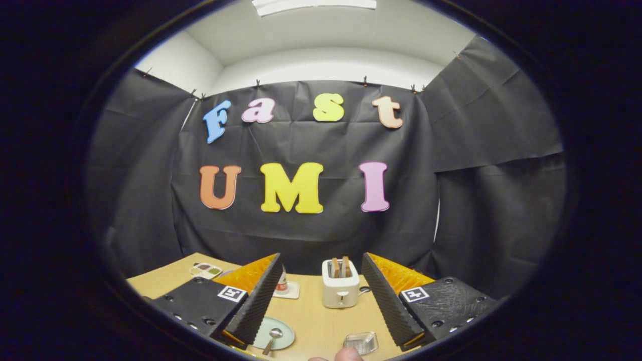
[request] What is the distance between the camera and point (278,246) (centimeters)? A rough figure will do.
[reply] approx. 80 centimeters
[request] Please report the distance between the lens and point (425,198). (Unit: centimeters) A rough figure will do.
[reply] approx. 78 centimeters
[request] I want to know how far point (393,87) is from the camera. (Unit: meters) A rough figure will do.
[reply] approx. 0.92 meters
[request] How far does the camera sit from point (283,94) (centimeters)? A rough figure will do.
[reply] approx. 94 centimeters
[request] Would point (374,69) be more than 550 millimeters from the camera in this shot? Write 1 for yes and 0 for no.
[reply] 1
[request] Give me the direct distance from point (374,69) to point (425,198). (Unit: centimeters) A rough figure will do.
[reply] approx. 122 centimeters
